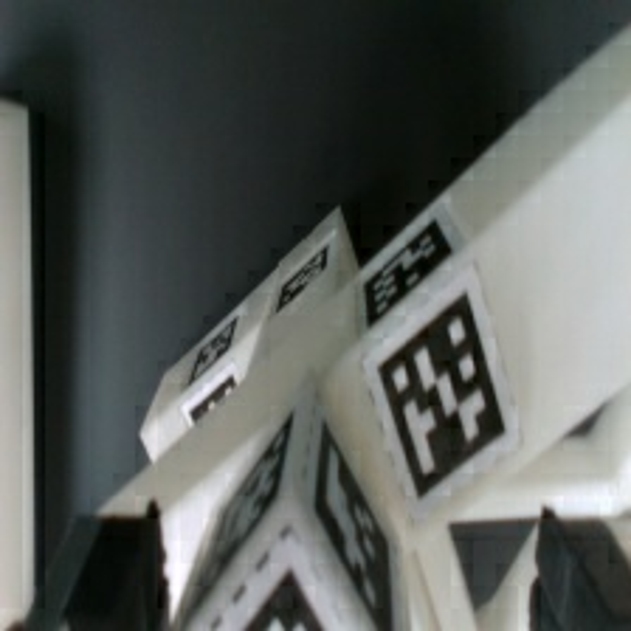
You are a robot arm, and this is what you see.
point (350, 547) depth (from camera): 8.3 cm
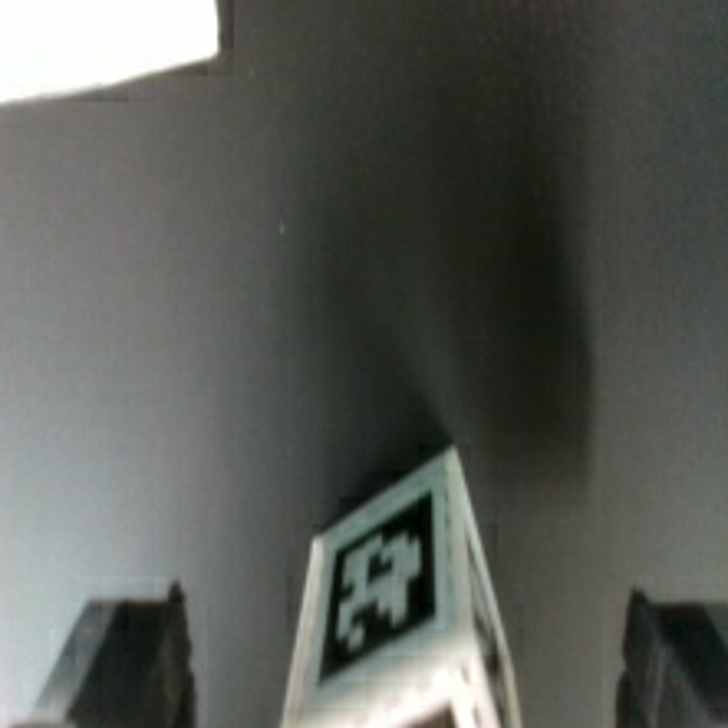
point (459, 420) depth (from camera): 9.7 cm
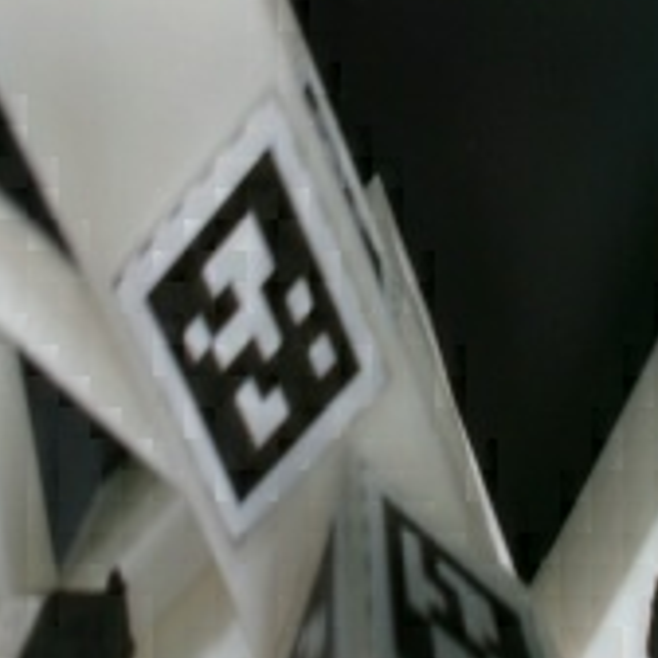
point (307, 562) depth (from camera): 8.5 cm
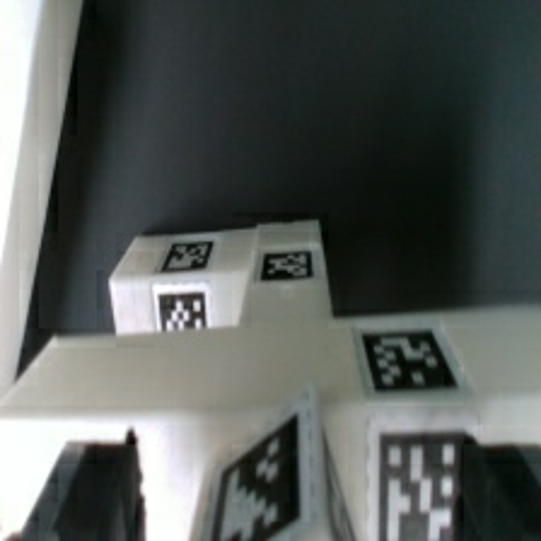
point (322, 332) depth (from camera): 11.0 cm
